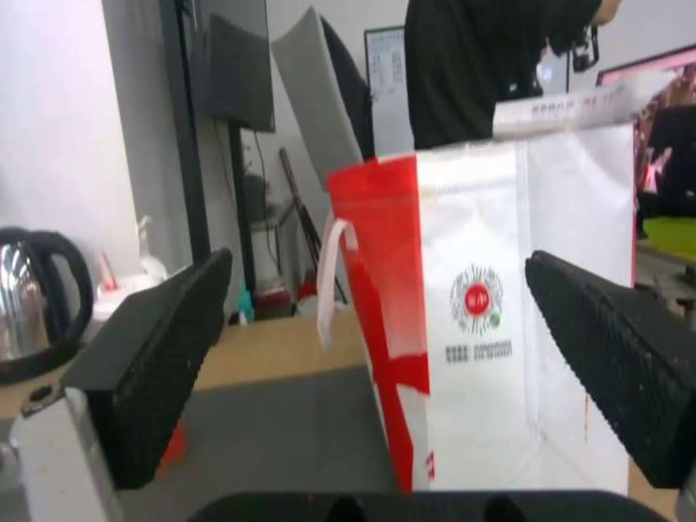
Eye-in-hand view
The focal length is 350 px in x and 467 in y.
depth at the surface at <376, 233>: 33.1 cm
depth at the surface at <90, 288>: 79.4 cm
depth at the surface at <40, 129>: 77.5 cm
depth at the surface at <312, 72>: 164.7 cm
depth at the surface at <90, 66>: 76.3 cm
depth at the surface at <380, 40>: 253.0 cm
